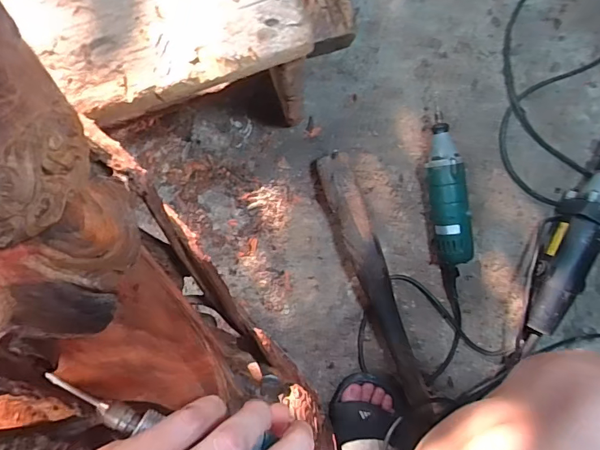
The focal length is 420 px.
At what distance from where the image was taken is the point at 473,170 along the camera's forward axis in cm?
59.7

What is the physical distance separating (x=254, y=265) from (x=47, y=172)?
1.350ft

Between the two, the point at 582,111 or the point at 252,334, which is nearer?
the point at 252,334

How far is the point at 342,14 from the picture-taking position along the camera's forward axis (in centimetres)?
52.0

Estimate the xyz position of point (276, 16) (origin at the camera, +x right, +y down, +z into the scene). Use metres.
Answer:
(-0.016, -0.147, 0.300)

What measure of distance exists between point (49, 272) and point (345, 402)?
0.482 meters

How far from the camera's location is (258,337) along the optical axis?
432 mm

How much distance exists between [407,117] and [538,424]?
0.441m

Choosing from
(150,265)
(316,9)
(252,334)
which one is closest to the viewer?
(150,265)

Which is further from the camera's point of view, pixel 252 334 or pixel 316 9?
pixel 316 9

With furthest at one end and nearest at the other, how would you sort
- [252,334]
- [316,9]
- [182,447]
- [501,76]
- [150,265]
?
[501,76] → [316,9] → [252,334] → [150,265] → [182,447]

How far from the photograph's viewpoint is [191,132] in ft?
1.985

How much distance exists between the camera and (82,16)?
30.2 cm

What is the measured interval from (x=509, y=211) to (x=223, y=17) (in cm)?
49.3

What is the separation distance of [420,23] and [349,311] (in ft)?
1.413

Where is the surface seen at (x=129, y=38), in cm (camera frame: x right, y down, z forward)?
(-11.7, -12.9, 30.2)

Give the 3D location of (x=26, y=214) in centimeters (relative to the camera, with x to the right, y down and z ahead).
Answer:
(-12.7, -0.5, 20.7)

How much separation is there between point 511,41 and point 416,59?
139 millimetres

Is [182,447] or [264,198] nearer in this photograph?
[182,447]

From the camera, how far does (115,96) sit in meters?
0.304

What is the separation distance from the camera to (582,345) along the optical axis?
2.121 ft

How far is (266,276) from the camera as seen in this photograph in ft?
2.032

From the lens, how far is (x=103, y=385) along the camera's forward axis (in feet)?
0.931
